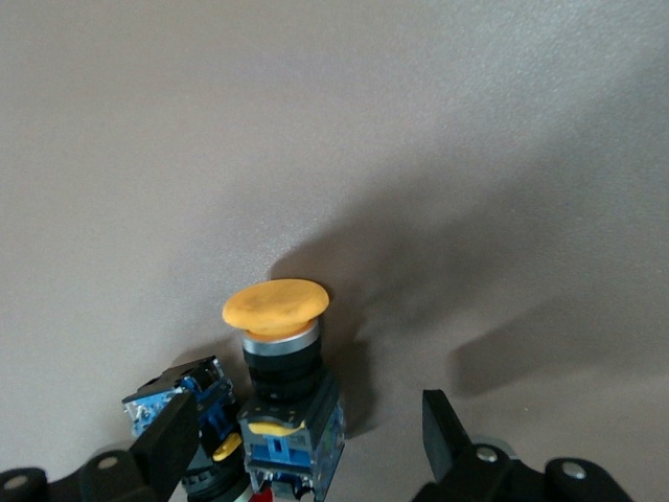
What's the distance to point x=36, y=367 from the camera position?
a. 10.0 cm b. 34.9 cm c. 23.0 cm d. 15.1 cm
c
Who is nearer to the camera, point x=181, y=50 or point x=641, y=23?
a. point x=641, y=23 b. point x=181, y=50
a
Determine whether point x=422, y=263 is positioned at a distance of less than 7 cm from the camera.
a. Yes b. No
b
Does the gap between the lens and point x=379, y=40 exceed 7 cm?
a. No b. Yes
b
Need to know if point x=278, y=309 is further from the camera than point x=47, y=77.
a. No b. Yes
a
